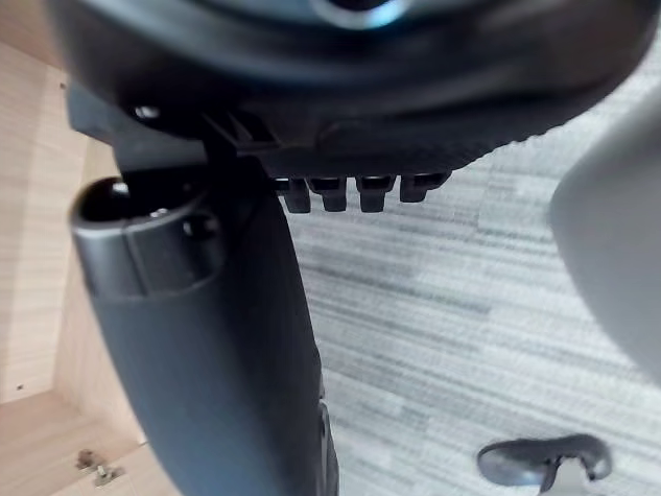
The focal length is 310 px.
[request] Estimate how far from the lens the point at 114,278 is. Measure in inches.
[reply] 1.7 inches or so.
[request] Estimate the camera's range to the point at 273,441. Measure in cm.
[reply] Roughly 6.1 centimetres from the viewpoint.
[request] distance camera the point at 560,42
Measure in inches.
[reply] I'd say 1.6 inches.
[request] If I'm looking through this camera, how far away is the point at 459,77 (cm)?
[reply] Somewhere near 4.3 centimetres.
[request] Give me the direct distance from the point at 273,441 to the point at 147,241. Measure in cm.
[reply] About 4.5 centimetres.
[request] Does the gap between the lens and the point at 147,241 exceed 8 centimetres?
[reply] No
